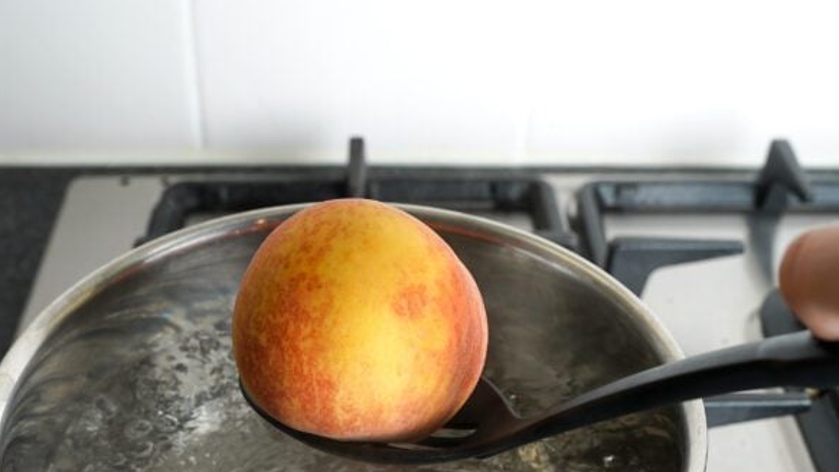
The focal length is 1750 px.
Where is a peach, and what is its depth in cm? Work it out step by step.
Location: (359, 324)
Edges: (244, 276), (477, 374)
Apparent span = √((477 - 244)² + (374 - 276)²) = 253 px
Real span ≈ 7.3 cm
Distance from the camera = focal length × real span / apparent span = 1750 × 7.3 / 253 = 50.5 cm
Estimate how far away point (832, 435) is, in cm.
65.0
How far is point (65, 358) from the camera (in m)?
0.57
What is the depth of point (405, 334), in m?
0.50
